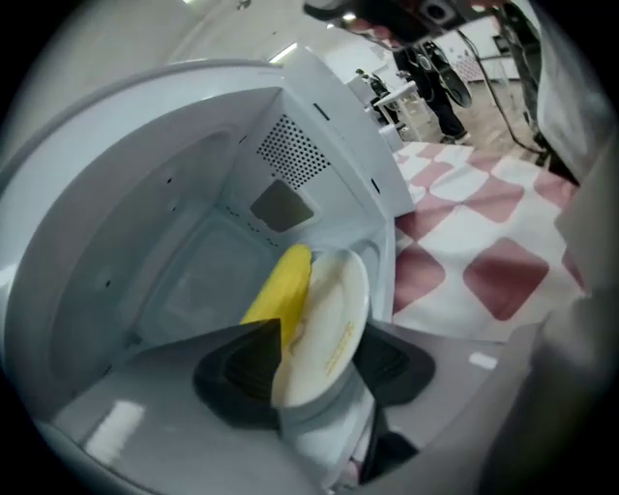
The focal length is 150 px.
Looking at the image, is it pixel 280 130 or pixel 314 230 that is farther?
pixel 314 230

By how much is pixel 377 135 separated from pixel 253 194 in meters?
0.18

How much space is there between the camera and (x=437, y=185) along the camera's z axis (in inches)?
7.50

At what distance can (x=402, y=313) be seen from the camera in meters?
0.14

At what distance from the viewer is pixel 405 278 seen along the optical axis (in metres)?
0.16

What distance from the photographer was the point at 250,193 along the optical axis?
200mm

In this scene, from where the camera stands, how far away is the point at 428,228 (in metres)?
0.17

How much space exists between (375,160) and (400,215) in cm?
9.3

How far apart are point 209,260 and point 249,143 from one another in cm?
21.6

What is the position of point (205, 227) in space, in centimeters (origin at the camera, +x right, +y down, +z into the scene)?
(-20.3, -3.6, 24.2)

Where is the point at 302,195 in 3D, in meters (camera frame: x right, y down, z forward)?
(-0.012, -0.064, 0.176)

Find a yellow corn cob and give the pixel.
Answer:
(281, 291)

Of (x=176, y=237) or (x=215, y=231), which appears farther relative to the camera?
(x=215, y=231)

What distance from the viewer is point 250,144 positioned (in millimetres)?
134

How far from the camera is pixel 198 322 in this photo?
0.21 metres

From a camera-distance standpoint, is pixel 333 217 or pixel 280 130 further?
pixel 333 217

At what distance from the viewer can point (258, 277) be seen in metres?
0.30

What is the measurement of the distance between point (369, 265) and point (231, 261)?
0.831ft

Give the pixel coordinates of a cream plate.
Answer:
(334, 320)
